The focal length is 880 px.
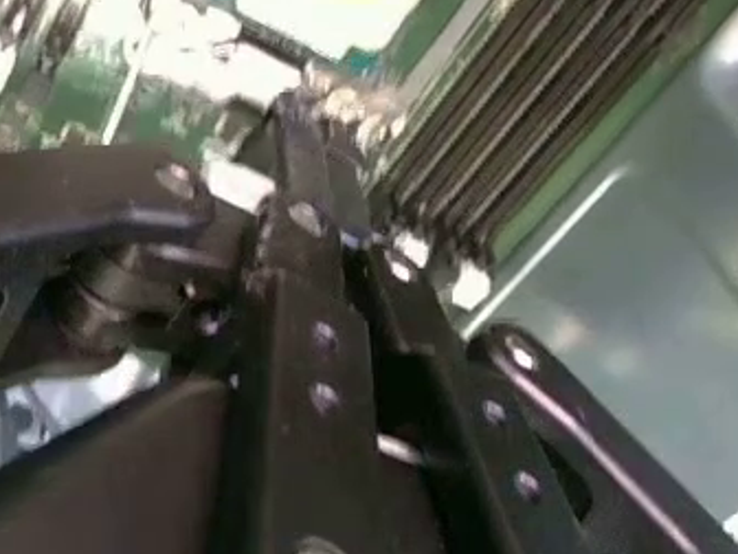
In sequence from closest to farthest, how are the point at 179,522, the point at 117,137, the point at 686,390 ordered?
1. the point at 179,522
2. the point at 686,390
3. the point at 117,137

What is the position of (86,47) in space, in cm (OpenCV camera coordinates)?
(-6.9, -5.6, 20.3)

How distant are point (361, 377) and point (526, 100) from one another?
0.495ft

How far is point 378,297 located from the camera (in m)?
0.119

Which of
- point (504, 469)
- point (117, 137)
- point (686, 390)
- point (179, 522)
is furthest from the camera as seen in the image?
point (117, 137)

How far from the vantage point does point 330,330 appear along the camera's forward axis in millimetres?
96

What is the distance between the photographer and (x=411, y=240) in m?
0.232

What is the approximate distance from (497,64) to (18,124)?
0.122 meters

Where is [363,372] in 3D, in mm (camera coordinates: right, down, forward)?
(-1, 10, 93)

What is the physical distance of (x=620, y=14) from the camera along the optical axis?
21.1 cm

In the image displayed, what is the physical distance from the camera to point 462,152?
0.762 feet

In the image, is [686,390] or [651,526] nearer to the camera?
[651,526]

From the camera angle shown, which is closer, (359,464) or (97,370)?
(359,464)

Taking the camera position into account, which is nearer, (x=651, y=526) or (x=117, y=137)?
(x=651, y=526)

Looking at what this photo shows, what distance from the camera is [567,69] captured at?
0.220 meters

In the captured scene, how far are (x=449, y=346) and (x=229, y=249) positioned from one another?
31mm

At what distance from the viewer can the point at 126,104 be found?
8.46 inches

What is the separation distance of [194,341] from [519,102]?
13.6 centimetres

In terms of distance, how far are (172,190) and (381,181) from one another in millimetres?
129

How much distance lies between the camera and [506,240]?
252 millimetres

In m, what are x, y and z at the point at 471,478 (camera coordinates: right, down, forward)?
(0.010, 0.019, 0.088)

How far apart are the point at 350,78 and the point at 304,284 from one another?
12.0 cm

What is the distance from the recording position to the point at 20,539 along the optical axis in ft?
0.195
